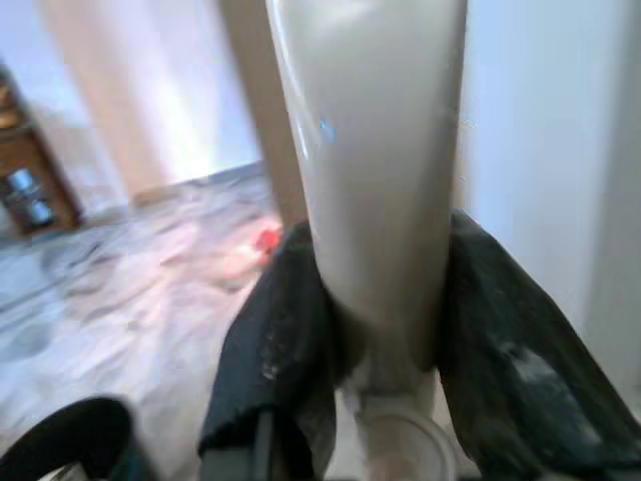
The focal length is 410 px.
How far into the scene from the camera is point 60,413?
853 mm

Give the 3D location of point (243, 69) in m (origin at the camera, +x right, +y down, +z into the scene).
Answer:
(-0.158, -0.341, 0.834)

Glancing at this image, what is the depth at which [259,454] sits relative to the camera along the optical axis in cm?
9.4

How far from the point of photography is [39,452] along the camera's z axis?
83.6cm

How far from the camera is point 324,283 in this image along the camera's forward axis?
65mm

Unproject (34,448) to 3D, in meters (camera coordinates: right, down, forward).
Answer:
(-0.583, 0.435, 0.830)

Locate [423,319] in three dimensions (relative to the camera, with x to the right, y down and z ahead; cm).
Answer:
(1.6, 1.3, 6.5)

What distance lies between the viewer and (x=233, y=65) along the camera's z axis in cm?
82.7

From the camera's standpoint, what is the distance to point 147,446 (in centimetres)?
106.2

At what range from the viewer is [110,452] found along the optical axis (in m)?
0.90

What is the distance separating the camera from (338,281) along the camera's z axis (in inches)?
2.46

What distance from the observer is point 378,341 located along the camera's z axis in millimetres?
66
